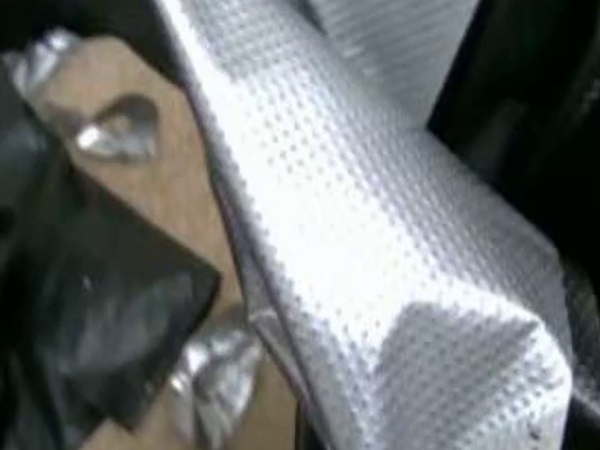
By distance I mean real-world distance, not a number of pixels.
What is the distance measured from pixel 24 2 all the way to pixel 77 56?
0.056 metres

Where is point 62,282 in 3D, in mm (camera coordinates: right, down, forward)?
(-136, 26, 415)

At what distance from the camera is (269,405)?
0.368 metres

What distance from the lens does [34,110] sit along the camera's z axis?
0.522m

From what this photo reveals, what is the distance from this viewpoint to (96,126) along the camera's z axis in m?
0.536

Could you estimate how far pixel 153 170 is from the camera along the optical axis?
0.505 meters

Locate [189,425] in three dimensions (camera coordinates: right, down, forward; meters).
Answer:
(-0.057, 0.079, 0.372)

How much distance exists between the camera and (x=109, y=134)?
531mm

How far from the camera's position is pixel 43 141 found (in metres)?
0.490

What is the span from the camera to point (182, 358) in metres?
0.393

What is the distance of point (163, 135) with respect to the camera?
0.522 metres

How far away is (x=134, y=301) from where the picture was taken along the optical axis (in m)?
0.408

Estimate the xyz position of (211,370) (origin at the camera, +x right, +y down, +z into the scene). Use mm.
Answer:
(-47, 60, 386)
